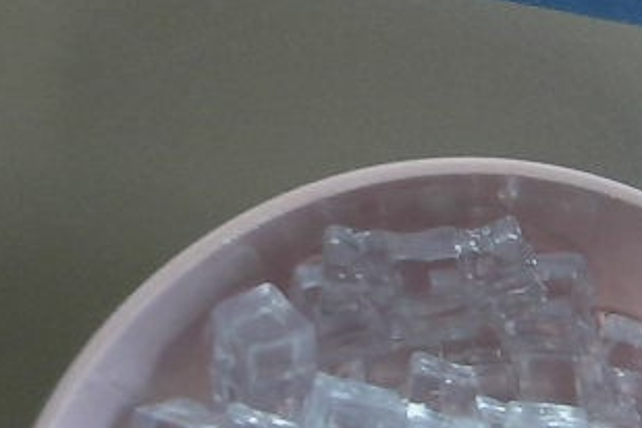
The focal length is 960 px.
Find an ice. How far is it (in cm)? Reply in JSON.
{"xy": [264, 350], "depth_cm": 25.2}
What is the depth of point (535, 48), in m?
0.302
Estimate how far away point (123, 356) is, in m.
0.215
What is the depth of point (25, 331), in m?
0.290
